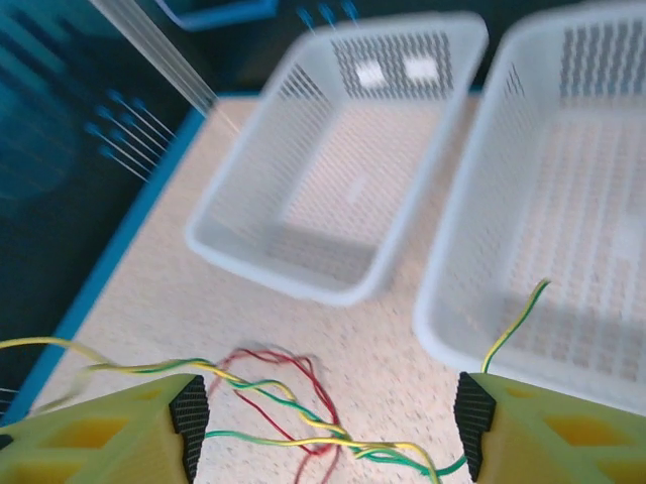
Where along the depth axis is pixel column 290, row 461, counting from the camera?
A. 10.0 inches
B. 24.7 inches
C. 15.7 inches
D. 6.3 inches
C.
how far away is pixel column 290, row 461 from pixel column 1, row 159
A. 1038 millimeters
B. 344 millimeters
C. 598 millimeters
C.
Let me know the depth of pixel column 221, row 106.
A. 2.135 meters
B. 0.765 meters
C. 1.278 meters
B.
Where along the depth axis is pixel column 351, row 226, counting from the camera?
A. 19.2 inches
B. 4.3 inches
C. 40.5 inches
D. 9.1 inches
A.
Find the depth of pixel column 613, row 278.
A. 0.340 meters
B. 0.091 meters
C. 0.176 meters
A.
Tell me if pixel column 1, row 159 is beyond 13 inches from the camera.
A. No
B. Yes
B.
